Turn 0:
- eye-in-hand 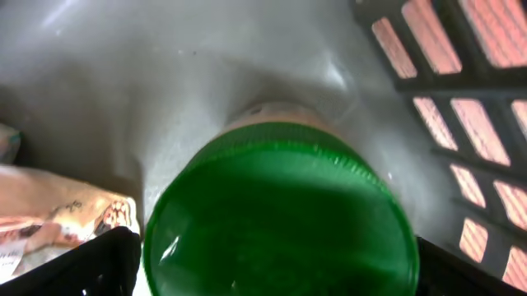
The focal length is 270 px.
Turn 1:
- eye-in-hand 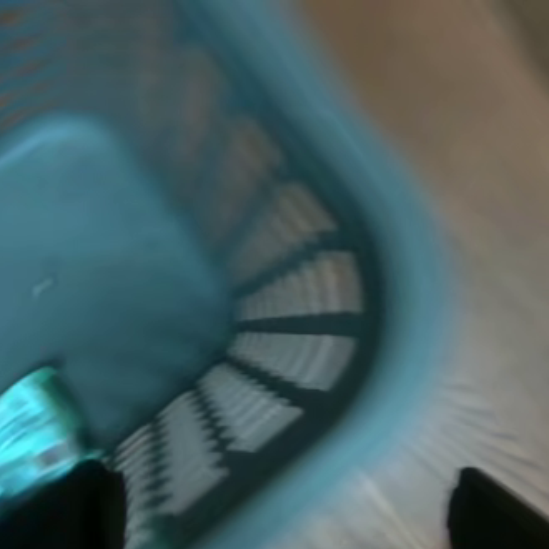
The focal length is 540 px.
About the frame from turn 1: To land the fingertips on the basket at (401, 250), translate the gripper 2 inches right, 0 inches up and 4 inches forward.
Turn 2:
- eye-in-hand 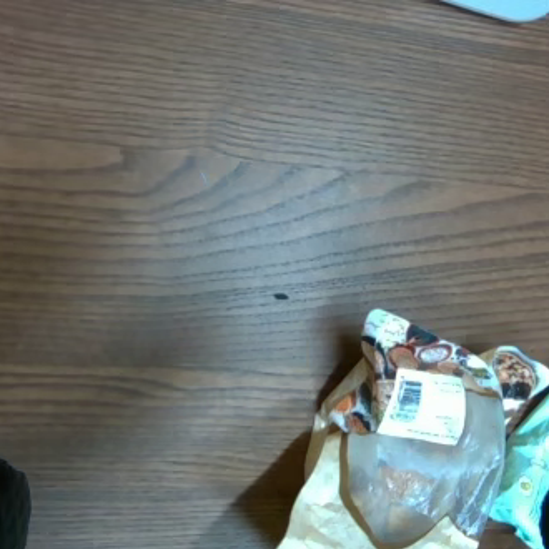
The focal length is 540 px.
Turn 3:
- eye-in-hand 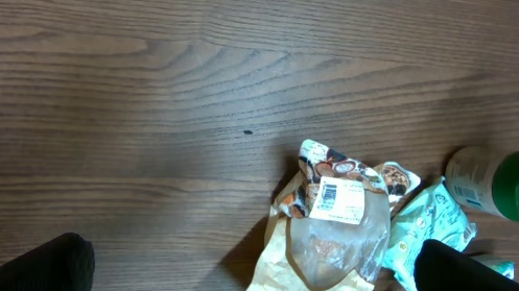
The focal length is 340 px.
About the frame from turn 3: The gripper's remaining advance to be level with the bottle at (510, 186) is 7 inches.
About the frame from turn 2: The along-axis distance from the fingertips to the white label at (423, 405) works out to 7 inches.
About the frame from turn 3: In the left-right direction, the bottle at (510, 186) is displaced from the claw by 9 inches right.
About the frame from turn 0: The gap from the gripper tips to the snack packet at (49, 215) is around 4 inches.
